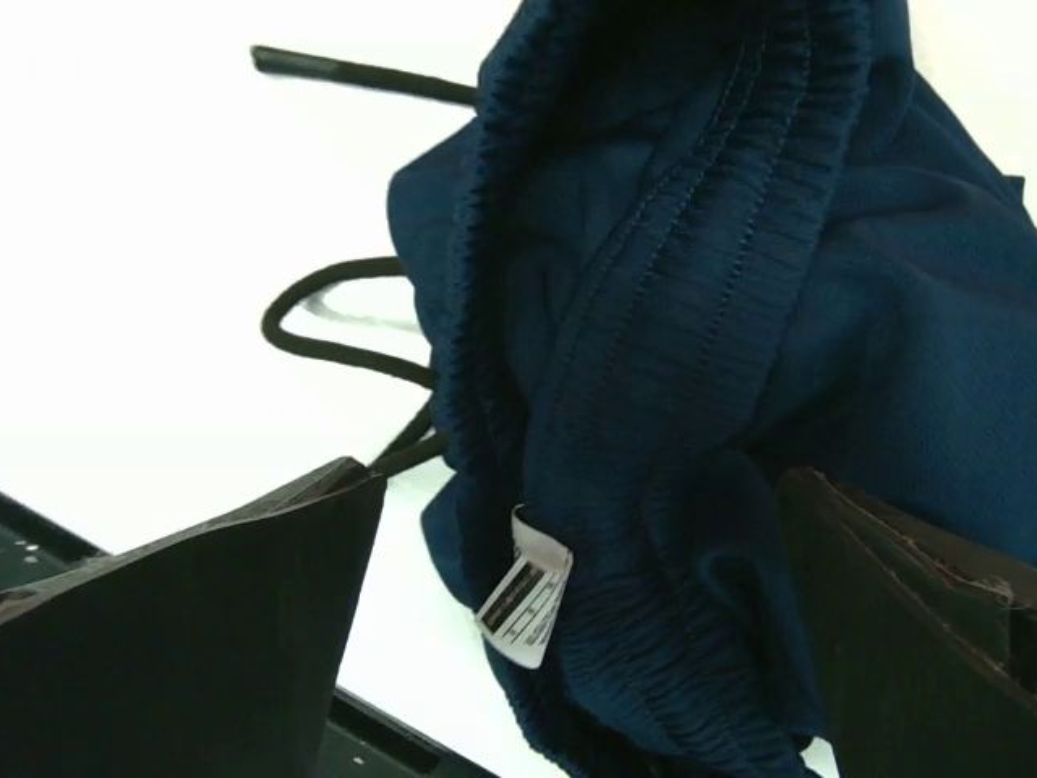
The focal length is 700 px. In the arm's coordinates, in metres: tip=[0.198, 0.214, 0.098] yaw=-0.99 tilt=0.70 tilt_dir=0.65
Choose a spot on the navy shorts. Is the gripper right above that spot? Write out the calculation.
Navy shorts: at (814, 324)
Where the gripper would land: (576, 468)
Error right in the picture ~ 0.051 m
Error up in the picture ~ 0.031 m
Picture right, in the arm's axes = (cos(yaw), sin(yaw)) = (cos(-0.99), sin(-0.99)) = (0.549, -0.836)
Picture up, in the arm's axes = (-sin(yaw), cos(yaw)) = (0.836, 0.549)
Move = error right * picture right + error up * picture up = 0.051 * (0.549, -0.836) + 0.031 * (0.836, 0.549) = (0.054, -0.026) m
New position = tip + move = (0.198, 0.214) + (0.054, -0.026) = (0.252, 0.188) m
Distance to move = sqrt(0.054**2 + (-0.026)**2) = 0.060 m
Lined up (within 0.02 m)? 0.060 >= 0.02, so no
